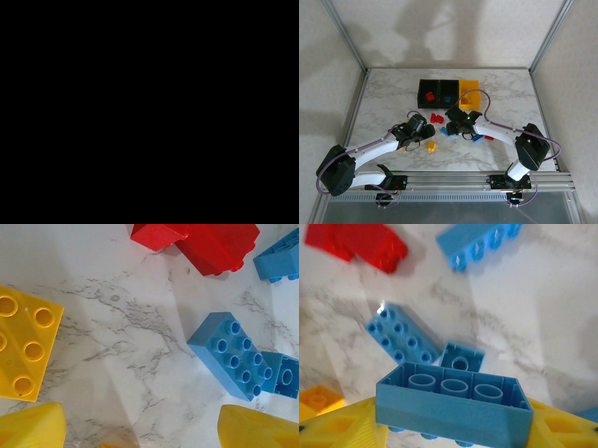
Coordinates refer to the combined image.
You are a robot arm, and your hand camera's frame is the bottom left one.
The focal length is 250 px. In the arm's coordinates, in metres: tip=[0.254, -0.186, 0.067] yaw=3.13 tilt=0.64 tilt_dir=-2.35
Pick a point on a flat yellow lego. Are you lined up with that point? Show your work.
Flat yellow lego: pixel (9, 341)
Where the gripper would land if lowered vertically: (97, 383)
Offset right in the picture ≈ -0.046 m
Offset up in the picture ≈ 0.027 m
Picture right, in the arm's axes = (cos(yaw), sin(yaw)) = (cos(3.13), sin(3.13)) = (-1.000, 0.012)
Picture up, in the arm's axes = (-sin(yaw), cos(yaw)) = (-0.012, -1.000)
Move = offset right × picture right + offset up × picture up = -0.046 × (-1.000, 0.012) + 0.027 × (-0.012, -1.000) = (0.046, -0.028) m
Goal = tip + move = (0.254, -0.186) + (0.046, -0.028) = (0.300, -0.214) m
Length of the move = √(0.046² + (-0.028)²) = 0.054 m
Lined up (within 0.02 m)? 0.054 ≥ 0.02, so no
